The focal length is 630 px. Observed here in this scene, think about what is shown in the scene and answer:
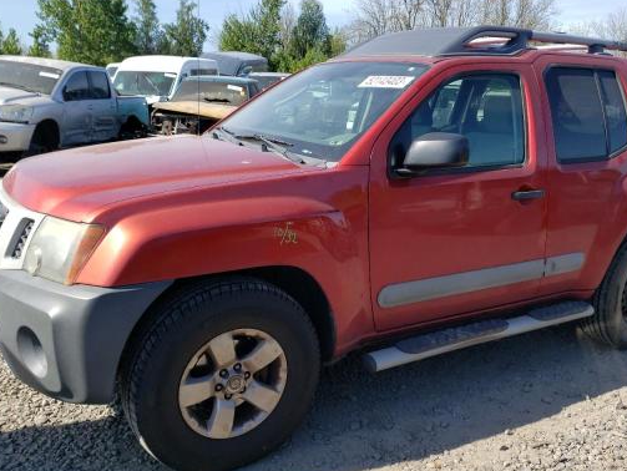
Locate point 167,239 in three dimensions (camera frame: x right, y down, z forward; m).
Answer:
(-0.56, 0.02, 2.47)

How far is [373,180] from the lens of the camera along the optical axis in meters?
2.98

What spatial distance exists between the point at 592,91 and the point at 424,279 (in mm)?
1823

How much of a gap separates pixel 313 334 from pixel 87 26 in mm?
41723

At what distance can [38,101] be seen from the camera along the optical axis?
1000 centimetres

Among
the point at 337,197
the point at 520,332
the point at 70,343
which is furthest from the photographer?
the point at 520,332

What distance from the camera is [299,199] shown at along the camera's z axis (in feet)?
9.16

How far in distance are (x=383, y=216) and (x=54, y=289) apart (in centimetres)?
145

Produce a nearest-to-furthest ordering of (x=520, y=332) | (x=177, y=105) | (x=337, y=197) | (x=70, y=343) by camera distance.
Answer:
(x=70, y=343) < (x=337, y=197) < (x=520, y=332) < (x=177, y=105)

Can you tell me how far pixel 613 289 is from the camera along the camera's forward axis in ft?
13.4

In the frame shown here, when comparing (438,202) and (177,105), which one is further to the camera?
(177,105)

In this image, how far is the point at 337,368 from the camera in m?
3.92

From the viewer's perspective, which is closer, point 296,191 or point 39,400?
point 296,191

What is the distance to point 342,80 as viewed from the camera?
3667 mm

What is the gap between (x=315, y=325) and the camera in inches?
122

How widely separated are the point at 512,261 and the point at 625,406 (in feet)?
3.41

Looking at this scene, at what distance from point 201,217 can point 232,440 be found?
1.00 meters

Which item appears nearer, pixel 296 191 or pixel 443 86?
pixel 296 191

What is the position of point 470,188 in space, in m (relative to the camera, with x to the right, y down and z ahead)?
(0.81, -0.24, 3.25)

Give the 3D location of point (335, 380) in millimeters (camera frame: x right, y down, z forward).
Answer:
(134, 857, 3761)

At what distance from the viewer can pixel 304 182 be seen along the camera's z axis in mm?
2842

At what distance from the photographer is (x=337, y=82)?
368cm

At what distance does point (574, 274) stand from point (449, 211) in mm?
1174
